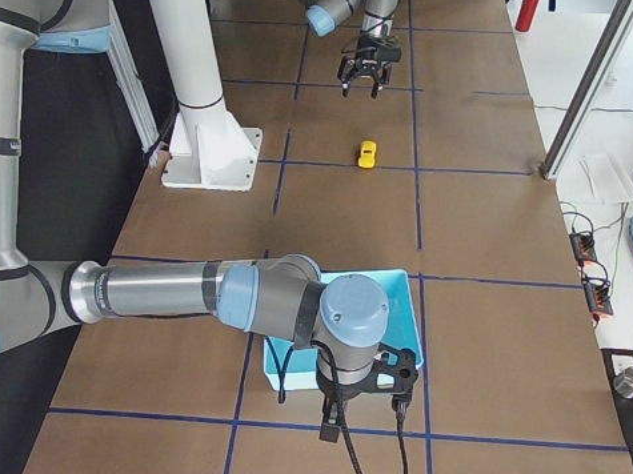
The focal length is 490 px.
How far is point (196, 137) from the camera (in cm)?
135.4
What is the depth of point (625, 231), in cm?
145.6
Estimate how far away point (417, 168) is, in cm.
146.2
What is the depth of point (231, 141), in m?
1.419
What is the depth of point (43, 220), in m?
1.127
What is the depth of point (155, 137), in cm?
141.9
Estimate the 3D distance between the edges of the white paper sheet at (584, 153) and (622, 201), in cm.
22.0
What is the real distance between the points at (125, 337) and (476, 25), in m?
1.759
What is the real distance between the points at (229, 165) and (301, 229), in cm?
31.7
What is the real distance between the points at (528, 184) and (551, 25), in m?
1.177
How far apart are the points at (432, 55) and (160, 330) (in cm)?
140.7
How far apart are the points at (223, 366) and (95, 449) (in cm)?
29.8
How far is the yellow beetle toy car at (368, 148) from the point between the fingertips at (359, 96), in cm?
14.9
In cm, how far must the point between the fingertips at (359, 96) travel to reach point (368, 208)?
32.2
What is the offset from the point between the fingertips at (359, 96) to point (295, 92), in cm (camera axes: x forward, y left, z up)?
29.3, 20.1, 12.6
